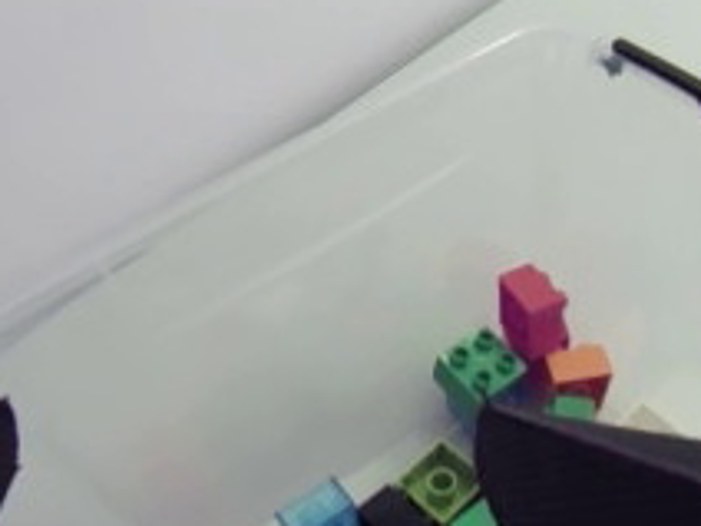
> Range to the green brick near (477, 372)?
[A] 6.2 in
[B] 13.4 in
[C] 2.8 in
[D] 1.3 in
[B] 13.4 in
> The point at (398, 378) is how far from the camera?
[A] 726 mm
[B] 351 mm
[B] 351 mm
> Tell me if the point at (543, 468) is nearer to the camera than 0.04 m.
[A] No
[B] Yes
[A] No
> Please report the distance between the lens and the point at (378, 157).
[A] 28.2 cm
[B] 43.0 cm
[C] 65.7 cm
[A] 28.2 cm
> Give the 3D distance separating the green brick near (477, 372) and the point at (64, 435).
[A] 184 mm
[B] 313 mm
[A] 184 mm
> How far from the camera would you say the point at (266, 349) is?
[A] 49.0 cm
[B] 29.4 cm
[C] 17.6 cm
[B] 29.4 cm
